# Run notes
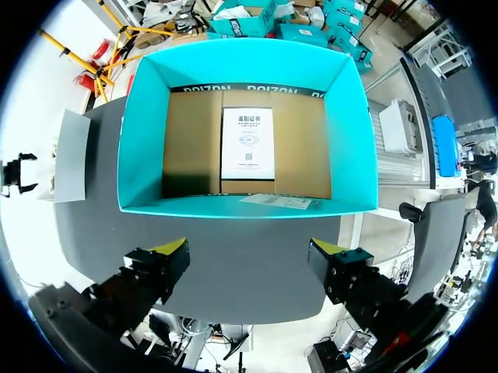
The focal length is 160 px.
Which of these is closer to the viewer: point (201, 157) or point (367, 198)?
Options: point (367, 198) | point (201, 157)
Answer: point (367, 198)
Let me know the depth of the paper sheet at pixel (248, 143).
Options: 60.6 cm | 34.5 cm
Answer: 34.5 cm
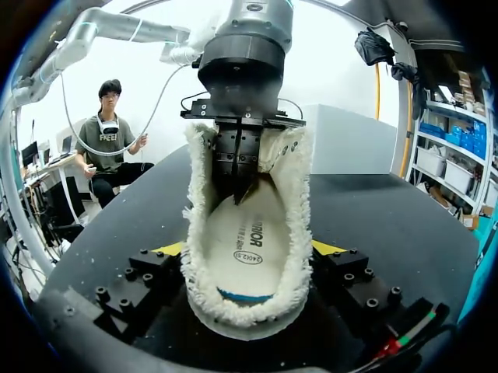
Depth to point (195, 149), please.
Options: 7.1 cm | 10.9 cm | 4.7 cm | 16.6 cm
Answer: 10.9 cm
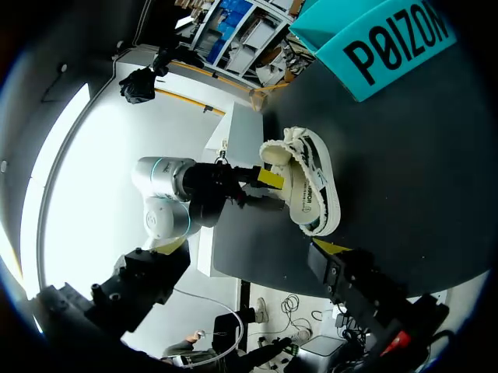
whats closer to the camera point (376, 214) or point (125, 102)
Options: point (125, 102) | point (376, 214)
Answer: point (376, 214)
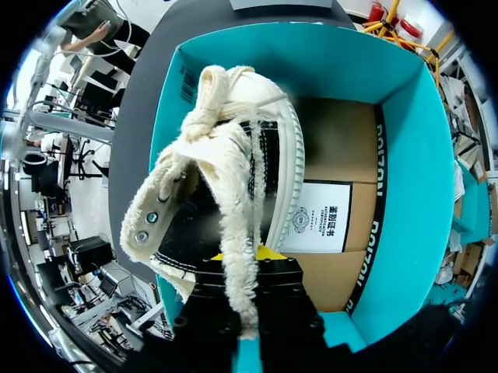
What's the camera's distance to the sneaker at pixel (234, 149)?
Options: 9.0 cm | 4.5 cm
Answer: 9.0 cm
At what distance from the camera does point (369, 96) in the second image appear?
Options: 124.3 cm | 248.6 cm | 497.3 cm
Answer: 124.3 cm
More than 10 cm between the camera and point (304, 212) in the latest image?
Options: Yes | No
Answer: Yes
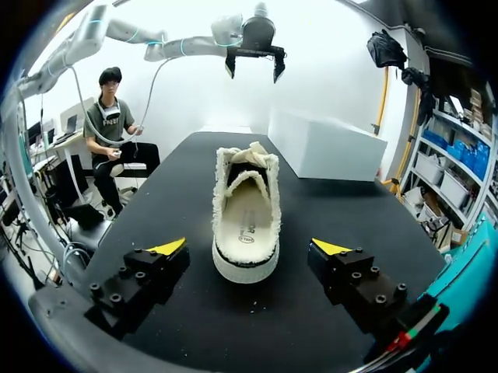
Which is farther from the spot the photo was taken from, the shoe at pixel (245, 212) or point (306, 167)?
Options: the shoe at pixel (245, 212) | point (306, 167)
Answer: point (306, 167)
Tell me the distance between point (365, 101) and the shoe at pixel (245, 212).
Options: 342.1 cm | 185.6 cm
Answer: 185.6 cm
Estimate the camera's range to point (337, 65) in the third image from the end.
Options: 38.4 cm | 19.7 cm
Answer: 19.7 cm
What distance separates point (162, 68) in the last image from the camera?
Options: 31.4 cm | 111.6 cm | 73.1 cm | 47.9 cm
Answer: 111.6 cm
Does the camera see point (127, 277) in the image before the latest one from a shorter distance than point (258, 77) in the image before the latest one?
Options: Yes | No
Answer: No
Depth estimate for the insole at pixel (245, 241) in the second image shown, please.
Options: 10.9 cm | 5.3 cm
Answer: 10.9 cm
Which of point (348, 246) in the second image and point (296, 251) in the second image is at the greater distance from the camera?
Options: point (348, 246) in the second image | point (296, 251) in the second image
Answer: point (348, 246) in the second image
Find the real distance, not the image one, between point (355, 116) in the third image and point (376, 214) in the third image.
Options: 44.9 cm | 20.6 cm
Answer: 20.6 cm
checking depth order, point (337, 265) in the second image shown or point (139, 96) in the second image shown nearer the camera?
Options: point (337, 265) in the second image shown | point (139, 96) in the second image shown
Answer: point (337, 265) in the second image shown
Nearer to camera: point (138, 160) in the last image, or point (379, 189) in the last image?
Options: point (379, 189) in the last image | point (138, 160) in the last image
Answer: point (379, 189) in the last image
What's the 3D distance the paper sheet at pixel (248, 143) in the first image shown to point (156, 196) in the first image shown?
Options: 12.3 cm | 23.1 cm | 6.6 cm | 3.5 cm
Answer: 23.1 cm
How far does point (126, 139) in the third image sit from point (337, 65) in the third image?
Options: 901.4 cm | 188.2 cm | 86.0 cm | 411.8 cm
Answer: 188.2 cm
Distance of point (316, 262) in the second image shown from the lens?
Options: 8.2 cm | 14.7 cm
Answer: 8.2 cm
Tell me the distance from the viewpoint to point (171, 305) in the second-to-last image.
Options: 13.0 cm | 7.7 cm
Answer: 13.0 cm
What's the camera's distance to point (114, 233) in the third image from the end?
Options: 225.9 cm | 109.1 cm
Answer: 109.1 cm
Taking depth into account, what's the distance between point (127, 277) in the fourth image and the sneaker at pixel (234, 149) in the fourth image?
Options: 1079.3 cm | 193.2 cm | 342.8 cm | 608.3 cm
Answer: 193.2 cm
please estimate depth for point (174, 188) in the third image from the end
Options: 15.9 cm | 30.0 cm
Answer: 30.0 cm
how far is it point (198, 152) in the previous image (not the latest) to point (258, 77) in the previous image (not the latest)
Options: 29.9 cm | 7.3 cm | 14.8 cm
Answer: 7.3 cm
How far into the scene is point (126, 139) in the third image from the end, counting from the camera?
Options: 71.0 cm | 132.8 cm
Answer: 132.8 cm
